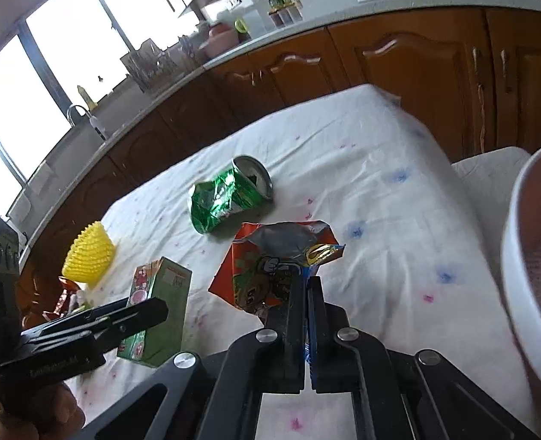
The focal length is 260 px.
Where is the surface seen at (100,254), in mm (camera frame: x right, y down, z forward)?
(-284, 58, 371)

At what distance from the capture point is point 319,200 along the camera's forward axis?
22.6cm

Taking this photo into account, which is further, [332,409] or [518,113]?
[518,113]

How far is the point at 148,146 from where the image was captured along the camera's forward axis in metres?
1.25

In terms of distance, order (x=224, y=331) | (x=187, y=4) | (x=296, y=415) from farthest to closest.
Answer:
(x=187, y=4), (x=224, y=331), (x=296, y=415)

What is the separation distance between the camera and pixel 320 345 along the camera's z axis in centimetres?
7.5

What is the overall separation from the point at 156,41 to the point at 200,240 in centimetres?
204.5

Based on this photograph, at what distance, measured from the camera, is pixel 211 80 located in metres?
1.32

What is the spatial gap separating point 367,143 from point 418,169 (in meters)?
0.07

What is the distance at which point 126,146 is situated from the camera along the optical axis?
119.5 centimetres

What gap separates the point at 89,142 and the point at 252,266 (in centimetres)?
187.9

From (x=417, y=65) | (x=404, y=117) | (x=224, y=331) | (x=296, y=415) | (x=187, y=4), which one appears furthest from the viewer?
(x=187, y=4)

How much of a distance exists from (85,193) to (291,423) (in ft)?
4.69

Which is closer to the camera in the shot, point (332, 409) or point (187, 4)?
point (332, 409)

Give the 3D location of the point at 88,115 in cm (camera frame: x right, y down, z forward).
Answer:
(-119.5, -65.2, 131.2)

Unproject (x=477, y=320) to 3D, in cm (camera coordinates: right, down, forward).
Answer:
(10.6, 5.4, 9.9)

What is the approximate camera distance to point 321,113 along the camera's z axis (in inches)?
13.00

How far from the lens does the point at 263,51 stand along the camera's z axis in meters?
0.88

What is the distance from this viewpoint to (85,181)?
3.665 feet

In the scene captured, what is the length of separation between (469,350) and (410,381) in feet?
0.23

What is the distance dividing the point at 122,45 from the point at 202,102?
1010 millimetres

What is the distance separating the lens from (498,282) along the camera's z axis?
0.11m

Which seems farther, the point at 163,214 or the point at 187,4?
the point at 187,4
